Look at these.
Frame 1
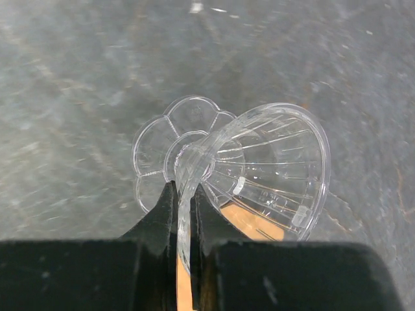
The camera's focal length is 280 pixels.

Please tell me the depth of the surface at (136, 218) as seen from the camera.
about 9.1 inches
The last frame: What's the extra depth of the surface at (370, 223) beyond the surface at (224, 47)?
about 5.7 inches
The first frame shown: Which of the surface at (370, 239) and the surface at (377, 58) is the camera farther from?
the surface at (370, 239)
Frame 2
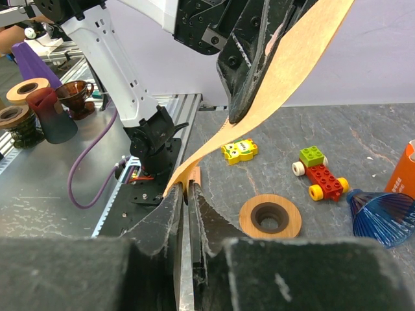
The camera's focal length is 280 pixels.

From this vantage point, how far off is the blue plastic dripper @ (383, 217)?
about 17.6 inches
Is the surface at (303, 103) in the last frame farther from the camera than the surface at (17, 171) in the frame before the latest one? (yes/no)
yes
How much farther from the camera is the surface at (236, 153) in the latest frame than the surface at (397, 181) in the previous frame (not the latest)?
10.0 inches
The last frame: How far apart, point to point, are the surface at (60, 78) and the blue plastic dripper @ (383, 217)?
about 44.3 inches
